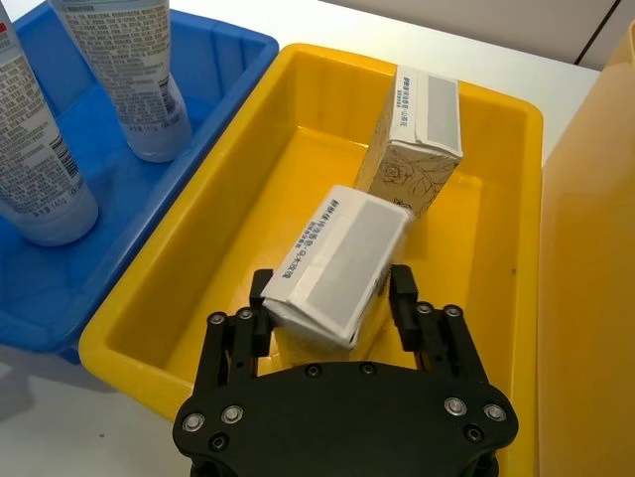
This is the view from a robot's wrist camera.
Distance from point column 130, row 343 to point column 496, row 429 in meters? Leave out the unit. 0.152
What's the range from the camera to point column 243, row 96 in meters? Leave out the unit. 0.248
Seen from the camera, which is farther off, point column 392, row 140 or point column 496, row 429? point column 392, row 140
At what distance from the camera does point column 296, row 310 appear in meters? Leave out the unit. 0.139
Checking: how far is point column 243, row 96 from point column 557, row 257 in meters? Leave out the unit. 0.214
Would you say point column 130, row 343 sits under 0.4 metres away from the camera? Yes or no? yes
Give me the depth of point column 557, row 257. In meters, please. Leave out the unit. 0.225
